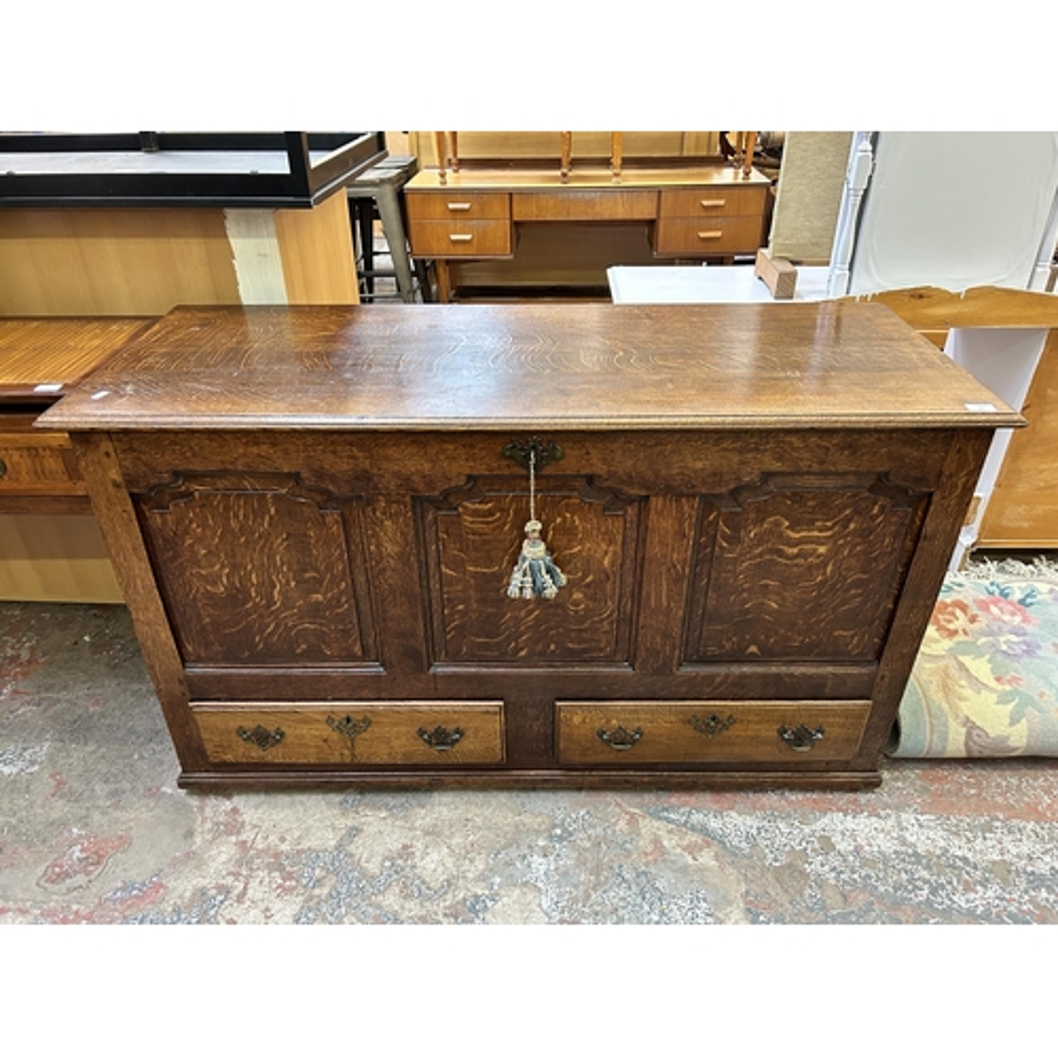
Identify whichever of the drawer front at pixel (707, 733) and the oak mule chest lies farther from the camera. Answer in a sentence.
The drawer front is deeper.

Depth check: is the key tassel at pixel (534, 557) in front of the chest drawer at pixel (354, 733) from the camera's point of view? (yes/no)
Yes.

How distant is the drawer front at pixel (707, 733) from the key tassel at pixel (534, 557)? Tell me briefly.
Roughly 0.52 meters in a straight line.

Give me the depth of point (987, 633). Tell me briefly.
About 2.07 meters.

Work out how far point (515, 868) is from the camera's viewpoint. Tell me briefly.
Somewhere near 1.76 meters.

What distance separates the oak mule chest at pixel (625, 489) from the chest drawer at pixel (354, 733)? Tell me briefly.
Approximately 0.67 meters.

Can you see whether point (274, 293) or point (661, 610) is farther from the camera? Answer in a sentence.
That would be point (274, 293).

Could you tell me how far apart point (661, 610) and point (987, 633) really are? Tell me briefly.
Estimated: 0.82 meters.

